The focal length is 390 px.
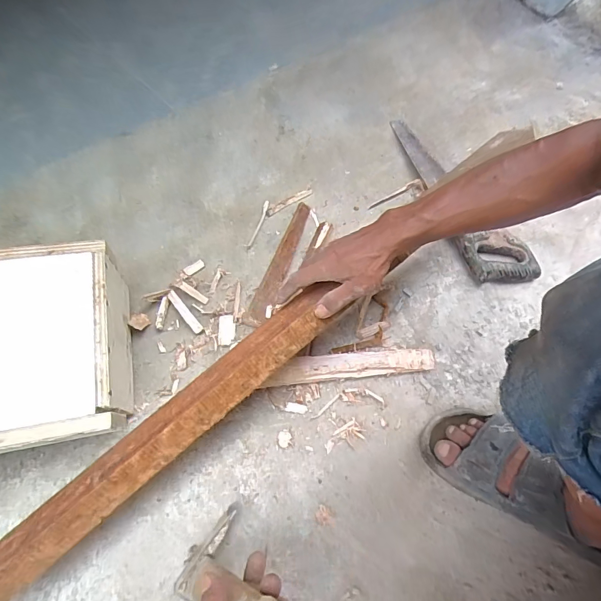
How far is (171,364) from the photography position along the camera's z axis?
599mm

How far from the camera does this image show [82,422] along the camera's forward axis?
443 millimetres

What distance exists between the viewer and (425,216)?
417 millimetres

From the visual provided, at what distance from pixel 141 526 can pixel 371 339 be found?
400 millimetres

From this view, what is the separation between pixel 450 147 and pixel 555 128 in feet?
1.05

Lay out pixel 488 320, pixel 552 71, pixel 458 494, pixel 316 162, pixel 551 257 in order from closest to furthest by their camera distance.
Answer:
pixel 458 494 → pixel 488 320 → pixel 551 257 → pixel 316 162 → pixel 552 71

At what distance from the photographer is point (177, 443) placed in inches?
16.39

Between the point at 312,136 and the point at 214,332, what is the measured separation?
47.6 centimetres

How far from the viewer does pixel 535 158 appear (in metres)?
0.38

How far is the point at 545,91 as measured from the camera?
1014 mm

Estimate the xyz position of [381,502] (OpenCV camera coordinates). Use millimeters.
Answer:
(105, 260, 500)

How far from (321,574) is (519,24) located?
1.37m

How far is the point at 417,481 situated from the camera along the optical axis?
0.52 meters

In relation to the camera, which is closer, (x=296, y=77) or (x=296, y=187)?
(x=296, y=187)

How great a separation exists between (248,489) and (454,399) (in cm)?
32.0

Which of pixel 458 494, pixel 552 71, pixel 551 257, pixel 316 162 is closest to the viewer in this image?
pixel 458 494

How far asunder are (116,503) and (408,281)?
0.54 meters

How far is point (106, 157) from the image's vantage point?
0.70 metres

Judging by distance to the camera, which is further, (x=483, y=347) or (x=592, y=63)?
(x=592, y=63)

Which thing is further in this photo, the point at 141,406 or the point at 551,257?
the point at 551,257

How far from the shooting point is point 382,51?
933 millimetres

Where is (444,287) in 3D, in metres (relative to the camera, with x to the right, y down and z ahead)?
(0.252, -0.022, 0.680)

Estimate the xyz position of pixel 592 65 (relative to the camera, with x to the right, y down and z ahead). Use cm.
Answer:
(82.2, -66.1, 109.1)
